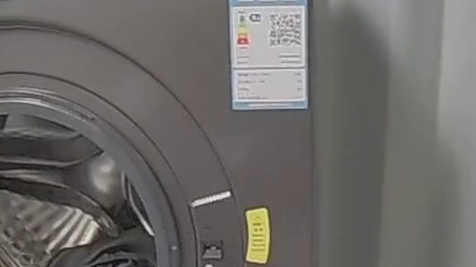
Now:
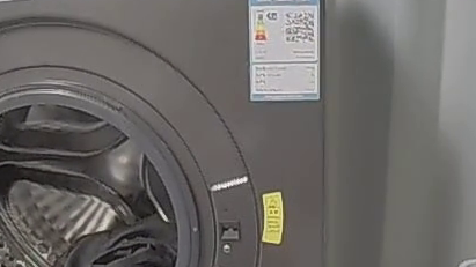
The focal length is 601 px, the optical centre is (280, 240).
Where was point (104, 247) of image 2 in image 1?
[84, 263]
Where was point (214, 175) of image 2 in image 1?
[195, 189]
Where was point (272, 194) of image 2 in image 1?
[257, 210]
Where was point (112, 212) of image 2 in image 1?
[95, 224]
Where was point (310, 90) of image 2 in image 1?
[297, 97]
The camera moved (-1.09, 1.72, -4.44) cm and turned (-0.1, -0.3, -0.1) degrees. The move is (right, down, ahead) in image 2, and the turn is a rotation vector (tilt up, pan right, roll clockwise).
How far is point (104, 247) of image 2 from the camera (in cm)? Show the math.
Same point in image 1: (84, 263)
Lens distortion: too large to triangulate
Depth by eye ≈ 79.2 cm
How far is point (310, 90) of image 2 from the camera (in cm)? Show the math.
Same point in image 1: (297, 97)
Lens distortion: small
Corrected for the turn = (297, 97) rotated by (0.1, 0.3, 0.1) degrees = (300, 96)
Parallax in x = 300 - 310 = -10 px
Pixels from centre = 300 - 280 = 20 px
Depth = (focal length × move right - pixels from centre × move ahead) / parallax = (601 × (-1.09) - 20 × (-4.44)) / (-10) = (-655.09 - (-88.8)) / (-10) = -566.29 / (-10) = 56.6 cm
